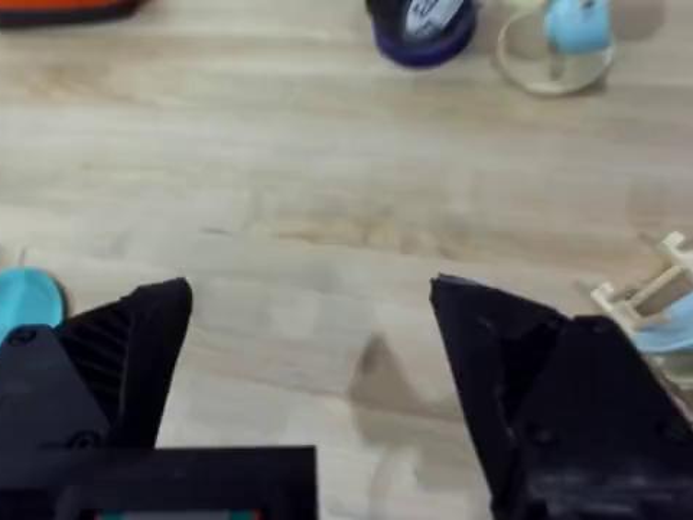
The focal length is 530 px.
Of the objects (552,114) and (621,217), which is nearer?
(621,217)

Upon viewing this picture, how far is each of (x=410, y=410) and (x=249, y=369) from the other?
147 mm

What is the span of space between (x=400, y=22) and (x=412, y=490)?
0.415 m

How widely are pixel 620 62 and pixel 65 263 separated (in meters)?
0.573

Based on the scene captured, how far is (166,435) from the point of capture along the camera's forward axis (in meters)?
0.474

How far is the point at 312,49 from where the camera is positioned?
1.813 ft

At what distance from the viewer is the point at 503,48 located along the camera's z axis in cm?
50.9

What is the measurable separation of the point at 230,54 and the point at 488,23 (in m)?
0.270

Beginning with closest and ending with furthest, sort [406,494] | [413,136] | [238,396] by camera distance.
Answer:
1. [406,494]
2. [238,396]
3. [413,136]

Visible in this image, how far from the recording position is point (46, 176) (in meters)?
0.565

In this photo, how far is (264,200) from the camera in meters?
0.515

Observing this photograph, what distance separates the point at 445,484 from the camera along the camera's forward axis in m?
0.430

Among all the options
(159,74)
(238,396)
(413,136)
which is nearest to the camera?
(238,396)

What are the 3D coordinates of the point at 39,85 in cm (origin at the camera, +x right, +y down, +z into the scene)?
(-36.5, -20.7, 60.0)

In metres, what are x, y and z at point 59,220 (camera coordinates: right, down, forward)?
(-0.309, -0.043, 0.548)

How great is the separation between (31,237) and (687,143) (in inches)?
25.15

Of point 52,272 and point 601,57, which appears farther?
point 52,272

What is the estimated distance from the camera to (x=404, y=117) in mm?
515

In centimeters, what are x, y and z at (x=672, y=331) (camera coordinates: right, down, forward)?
(22.1, 4.9, 37.7)

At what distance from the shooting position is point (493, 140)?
49.5 cm

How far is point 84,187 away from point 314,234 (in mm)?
265

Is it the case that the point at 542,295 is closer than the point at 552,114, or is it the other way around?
the point at 542,295

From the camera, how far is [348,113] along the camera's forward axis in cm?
52.6
